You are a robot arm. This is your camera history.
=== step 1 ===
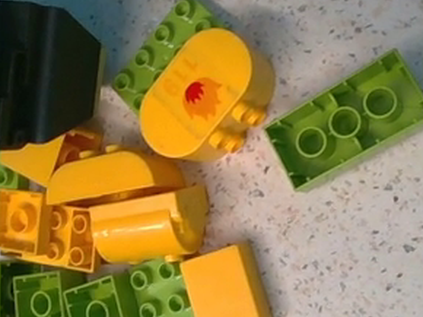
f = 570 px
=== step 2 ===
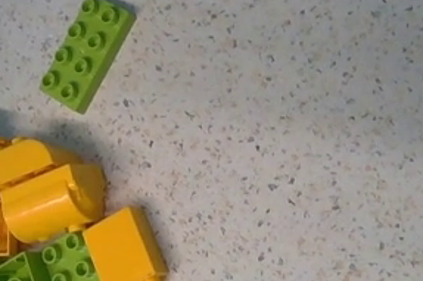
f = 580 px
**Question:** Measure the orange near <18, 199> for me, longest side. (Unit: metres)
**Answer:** approximately 0.056 m

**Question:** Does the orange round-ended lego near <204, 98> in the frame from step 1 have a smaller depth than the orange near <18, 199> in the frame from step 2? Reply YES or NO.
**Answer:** YES

